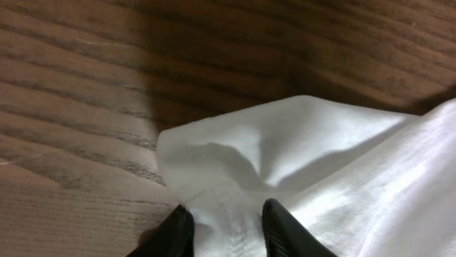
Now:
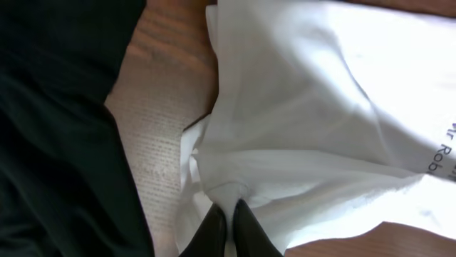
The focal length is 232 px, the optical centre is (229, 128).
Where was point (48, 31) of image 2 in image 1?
out of view
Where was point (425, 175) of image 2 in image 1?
out of view
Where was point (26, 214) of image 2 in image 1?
out of view
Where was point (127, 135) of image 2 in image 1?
out of view
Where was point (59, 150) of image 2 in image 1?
out of view
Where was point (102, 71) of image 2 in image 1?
out of view
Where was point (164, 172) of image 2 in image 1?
out of view
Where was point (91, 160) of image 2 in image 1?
out of view
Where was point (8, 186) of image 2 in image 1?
out of view
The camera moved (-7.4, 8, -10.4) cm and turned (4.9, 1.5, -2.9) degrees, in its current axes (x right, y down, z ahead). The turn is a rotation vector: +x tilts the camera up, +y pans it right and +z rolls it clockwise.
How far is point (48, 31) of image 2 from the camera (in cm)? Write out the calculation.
Same point in image 1: out of view, so can't triangulate
Estimated depth ≈ 17.9 cm
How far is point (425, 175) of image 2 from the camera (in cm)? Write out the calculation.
Same point in image 1: out of view, so can't triangulate
Estimated depth ≈ 24.9 cm
